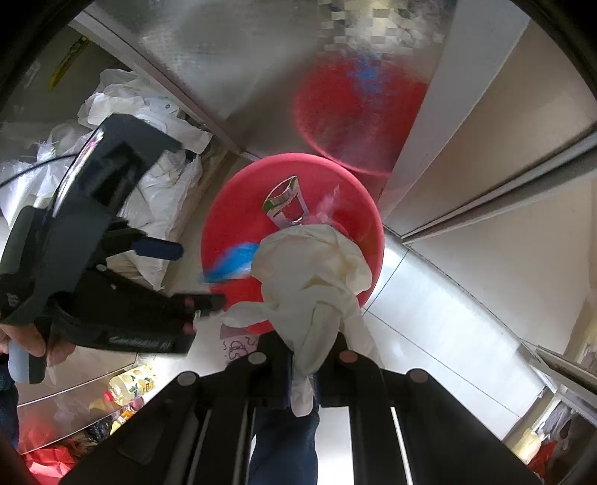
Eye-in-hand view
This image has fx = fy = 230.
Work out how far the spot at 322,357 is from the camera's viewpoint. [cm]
7.9 cm
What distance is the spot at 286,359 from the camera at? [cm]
8.0 cm
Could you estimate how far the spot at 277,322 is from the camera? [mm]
92 mm
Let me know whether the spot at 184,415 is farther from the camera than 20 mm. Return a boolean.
true
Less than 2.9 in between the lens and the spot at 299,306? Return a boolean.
false
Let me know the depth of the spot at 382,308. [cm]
45.3 cm
